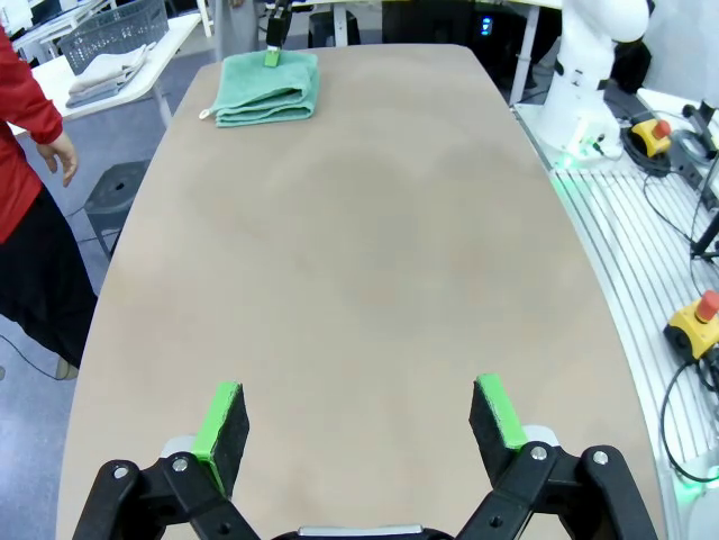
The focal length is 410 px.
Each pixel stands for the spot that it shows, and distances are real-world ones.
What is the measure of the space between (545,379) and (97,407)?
0.457 metres

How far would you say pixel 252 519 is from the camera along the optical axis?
0.969 feet

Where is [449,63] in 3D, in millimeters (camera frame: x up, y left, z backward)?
(433, -185, -733)

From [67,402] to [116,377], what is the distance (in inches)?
50.45

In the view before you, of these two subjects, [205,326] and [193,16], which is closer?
[205,326]

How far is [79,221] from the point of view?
5.893 ft

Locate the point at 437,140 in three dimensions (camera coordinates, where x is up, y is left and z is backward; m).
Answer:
(0.205, -0.118, -0.576)

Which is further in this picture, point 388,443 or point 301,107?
point 301,107

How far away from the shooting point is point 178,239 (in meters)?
0.480

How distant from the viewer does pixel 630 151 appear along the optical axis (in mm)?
769

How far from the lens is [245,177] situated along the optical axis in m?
0.540

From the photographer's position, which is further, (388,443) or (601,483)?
(388,443)

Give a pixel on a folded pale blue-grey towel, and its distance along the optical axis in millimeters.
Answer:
(105, 77), 731 millimeters

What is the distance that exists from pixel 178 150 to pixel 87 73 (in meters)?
0.495

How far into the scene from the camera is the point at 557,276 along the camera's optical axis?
429mm

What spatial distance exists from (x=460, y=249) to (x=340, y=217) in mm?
146

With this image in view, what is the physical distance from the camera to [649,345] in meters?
0.516

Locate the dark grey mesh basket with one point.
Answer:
(114, 23)

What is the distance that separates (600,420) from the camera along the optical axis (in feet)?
1.082
